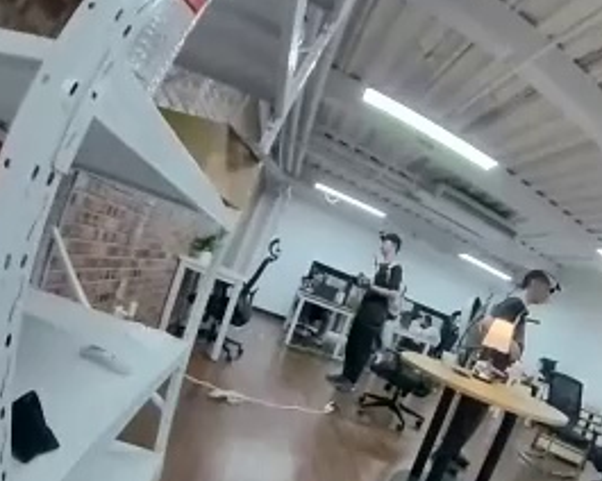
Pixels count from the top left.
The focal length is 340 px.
**Is the distance from the camera to point x=587, y=218 smaller than the distance from the camera to point x=314, y=250? Reply YES or NO.**
YES

**What's the distance from my viewpoint to point x=103, y=223? Give it in metres.**
1.6 m

**Tell me if point x=305, y=153 is nearer to the camera than 4 m. Reply YES or NO.**
NO

**How far does the camera sit from point x=141, y=398? Give it in metres.**
0.7 m

**whats closer to the camera point x=232, y=348 or point x=310, y=191**
point x=232, y=348

